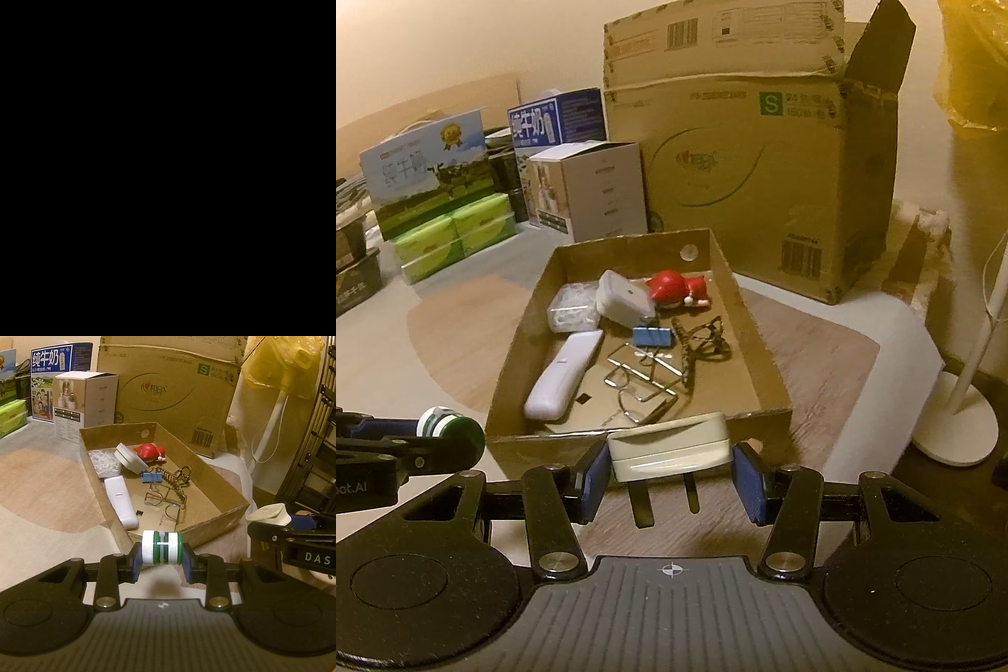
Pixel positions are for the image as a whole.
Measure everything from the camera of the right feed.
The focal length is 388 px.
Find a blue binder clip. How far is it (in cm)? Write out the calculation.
Pixel: (653, 336)
Endpoints: (631, 336), (674, 338)
Apparent size = sqrt((674 - 631)**2 + (338 - 336)**2) = 43 px
Real size ~ 4.5 cm
Distance from the camera = focal length * real size / apparent size = 388 * 4.5 / 43 = 40.6 cm
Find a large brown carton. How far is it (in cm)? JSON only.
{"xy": [750, 171], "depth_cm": 41.9}
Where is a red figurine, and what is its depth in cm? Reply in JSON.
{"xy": [678, 288], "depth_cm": 43.3}
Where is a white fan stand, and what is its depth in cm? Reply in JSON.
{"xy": [972, 366], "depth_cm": 70.8}
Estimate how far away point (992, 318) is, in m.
0.616
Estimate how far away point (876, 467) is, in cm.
30.6
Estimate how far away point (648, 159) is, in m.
0.521
